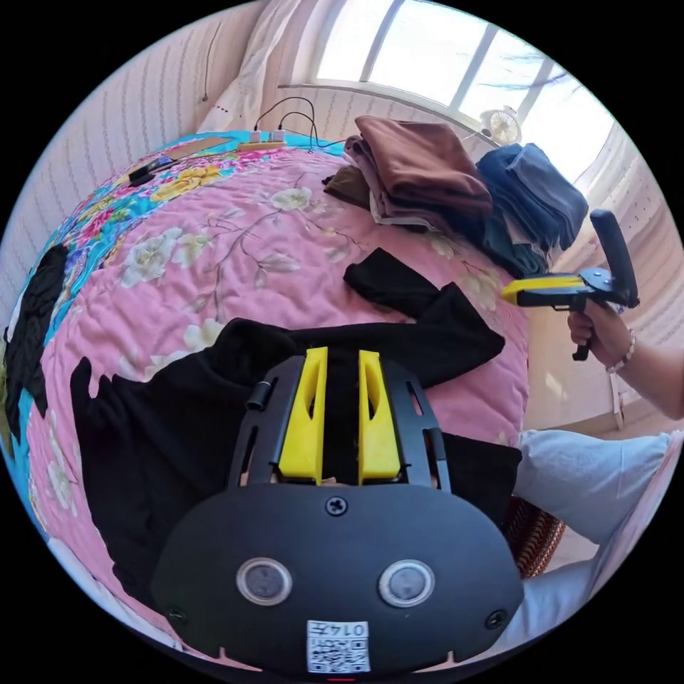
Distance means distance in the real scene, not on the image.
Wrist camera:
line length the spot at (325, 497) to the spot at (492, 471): 34 centimetres
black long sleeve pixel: (214, 420)
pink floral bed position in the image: (235, 242)
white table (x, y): white table not found
